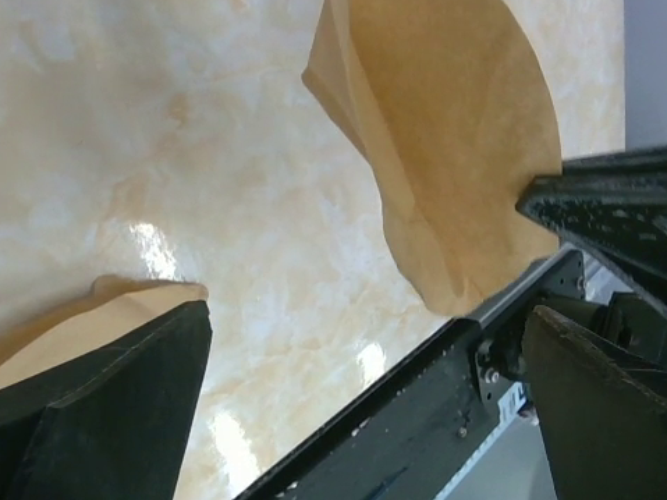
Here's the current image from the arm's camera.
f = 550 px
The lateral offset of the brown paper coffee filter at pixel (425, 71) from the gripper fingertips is 1.6 cm to the right.
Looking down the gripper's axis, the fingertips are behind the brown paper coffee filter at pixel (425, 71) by 4.8 cm.
